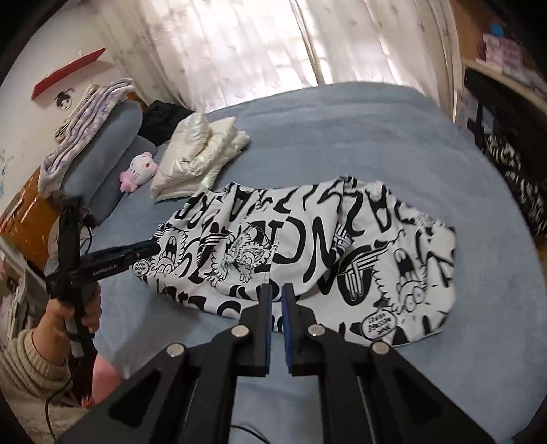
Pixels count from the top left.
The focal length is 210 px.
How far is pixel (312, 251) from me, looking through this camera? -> 32.0 centimeters
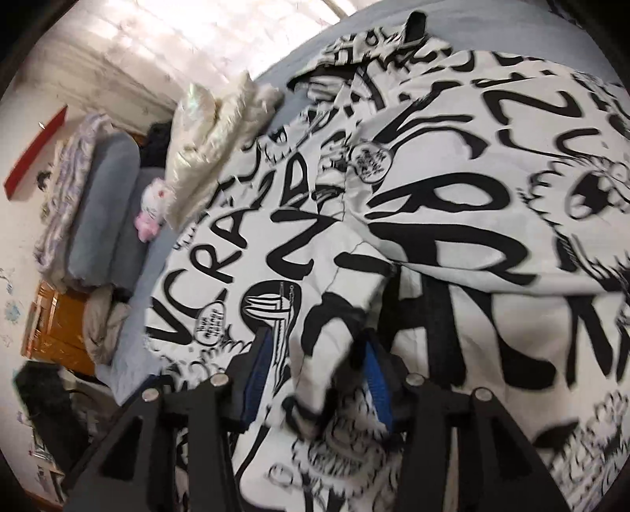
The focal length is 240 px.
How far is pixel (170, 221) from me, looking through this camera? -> 47.9 centimeters
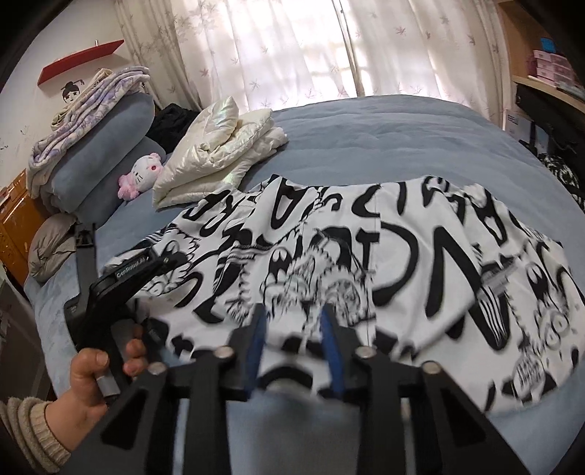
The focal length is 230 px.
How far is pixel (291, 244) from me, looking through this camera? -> 26.0 centimeters
